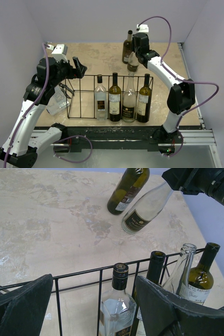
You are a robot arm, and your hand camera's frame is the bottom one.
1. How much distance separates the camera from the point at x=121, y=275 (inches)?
approx. 10.9 in
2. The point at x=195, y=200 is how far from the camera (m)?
approx. 0.844 m
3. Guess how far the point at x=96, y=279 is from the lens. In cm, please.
approx. 49.0 cm
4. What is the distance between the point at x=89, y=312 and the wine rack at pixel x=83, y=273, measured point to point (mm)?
approx. 230 mm
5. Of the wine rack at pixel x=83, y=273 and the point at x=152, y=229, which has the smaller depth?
the wine rack at pixel x=83, y=273
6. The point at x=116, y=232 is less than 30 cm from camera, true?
no
